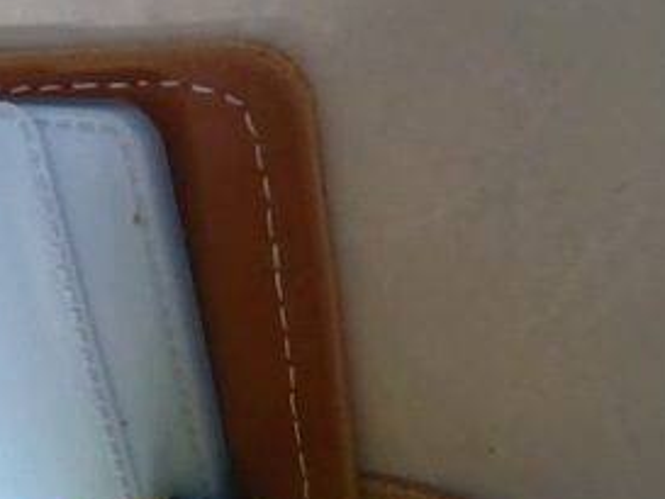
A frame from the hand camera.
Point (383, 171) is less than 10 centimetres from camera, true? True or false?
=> true
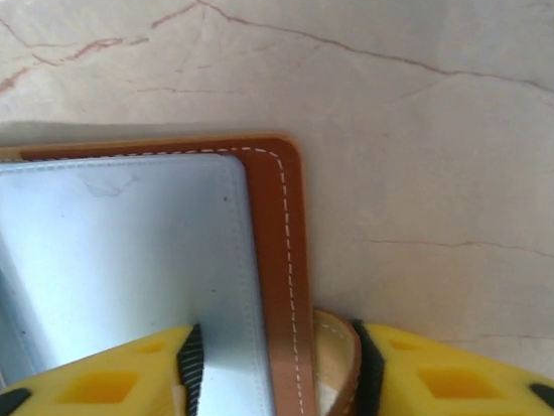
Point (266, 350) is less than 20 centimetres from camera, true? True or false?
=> true
